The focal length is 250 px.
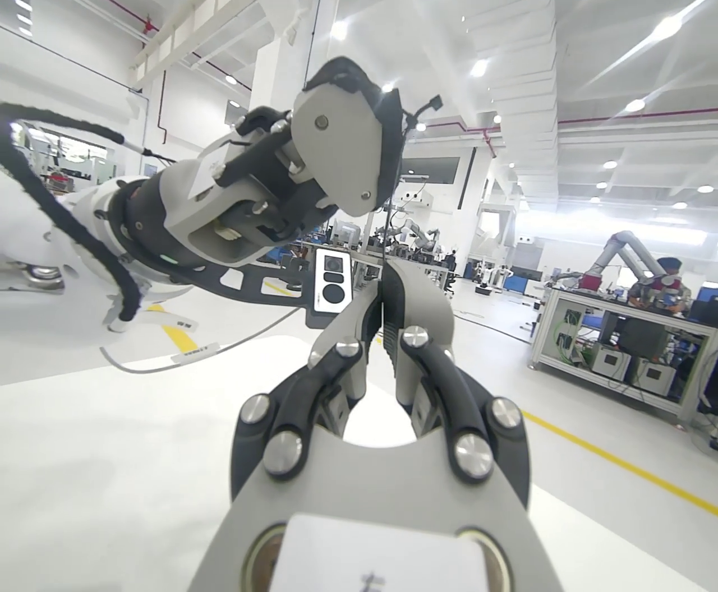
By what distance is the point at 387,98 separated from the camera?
0.351 feet

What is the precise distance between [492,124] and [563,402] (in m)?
5.825

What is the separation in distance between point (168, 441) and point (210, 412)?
6.2 cm

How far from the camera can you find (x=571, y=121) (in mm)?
5074

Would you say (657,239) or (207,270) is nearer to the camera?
(207,270)

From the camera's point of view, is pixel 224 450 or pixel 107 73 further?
pixel 107 73

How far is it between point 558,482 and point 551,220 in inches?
249.56

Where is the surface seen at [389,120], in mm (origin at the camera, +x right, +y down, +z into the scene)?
(4, -69, 110)

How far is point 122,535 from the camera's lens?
8.68 inches

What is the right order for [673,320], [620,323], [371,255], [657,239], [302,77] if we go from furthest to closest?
[657,239] > [302,77] > [371,255] > [620,323] > [673,320]

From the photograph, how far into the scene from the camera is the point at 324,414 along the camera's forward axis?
0.073 meters

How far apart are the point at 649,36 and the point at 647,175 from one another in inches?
107.94

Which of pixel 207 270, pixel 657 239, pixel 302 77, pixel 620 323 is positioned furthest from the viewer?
pixel 657 239

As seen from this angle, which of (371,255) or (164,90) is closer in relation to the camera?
(371,255)

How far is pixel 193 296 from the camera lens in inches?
103.87

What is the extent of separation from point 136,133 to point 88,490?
8.149 m

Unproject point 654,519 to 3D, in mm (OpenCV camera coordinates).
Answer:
(1267, 1123, 1138)

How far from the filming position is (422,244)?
4147 mm

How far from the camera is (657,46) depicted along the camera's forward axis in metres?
3.559

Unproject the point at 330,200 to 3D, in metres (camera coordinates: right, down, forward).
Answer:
(-0.025, -0.038, 0.125)

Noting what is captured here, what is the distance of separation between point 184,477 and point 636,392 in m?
3.331

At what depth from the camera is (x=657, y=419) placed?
217.7 centimetres

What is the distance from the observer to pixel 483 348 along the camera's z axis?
2982mm
